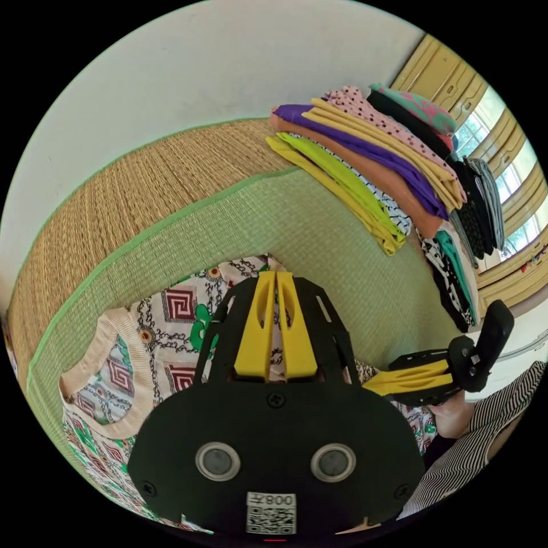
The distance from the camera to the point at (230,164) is 24.5 cm.
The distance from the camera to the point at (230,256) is 19.4 cm.
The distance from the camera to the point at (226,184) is 23.0 cm.
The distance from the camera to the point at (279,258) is 21.0 cm.
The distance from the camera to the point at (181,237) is 18.3 cm.
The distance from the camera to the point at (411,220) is 22.6 cm.
